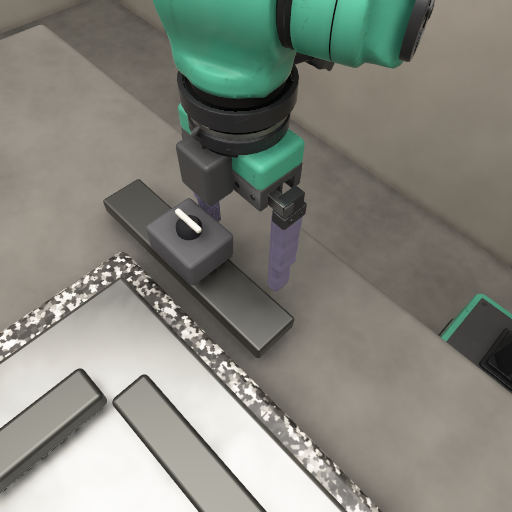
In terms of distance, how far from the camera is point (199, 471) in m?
0.28

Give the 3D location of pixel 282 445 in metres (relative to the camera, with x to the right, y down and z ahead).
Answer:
(0.019, 0.133, 0.312)

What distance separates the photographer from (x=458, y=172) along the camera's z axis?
52.51 inches

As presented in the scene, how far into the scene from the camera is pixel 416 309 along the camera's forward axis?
51.25 inches

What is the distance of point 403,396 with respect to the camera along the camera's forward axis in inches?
14.64

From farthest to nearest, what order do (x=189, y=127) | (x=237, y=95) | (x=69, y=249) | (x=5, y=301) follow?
1. (x=69, y=249)
2. (x=5, y=301)
3. (x=189, y=127)
4. (x=237, y=95)

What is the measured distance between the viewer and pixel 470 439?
355 millimetres

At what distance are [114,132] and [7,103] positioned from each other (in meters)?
0.15

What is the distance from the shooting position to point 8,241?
1.438ft

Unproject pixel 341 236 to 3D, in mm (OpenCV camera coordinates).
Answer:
(276, -63, 1436)

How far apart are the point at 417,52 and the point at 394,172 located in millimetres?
410

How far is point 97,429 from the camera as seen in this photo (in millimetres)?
311

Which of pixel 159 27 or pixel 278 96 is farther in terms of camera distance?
pixel 159 27

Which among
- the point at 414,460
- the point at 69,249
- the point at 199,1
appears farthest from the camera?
the point at 69,249

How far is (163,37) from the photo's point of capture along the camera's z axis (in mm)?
2010

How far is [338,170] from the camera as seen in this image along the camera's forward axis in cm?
159.9

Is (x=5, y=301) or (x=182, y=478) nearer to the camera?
(x=182, y=478)

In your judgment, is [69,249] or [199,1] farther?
[69,249]

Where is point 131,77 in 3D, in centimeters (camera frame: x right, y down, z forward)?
(-51.5, -73.9, 183.9)

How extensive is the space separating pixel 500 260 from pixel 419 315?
1.182 ft

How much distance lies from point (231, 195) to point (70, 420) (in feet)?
0.91

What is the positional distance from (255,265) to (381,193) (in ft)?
3.99

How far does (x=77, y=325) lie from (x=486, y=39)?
1.15 meters
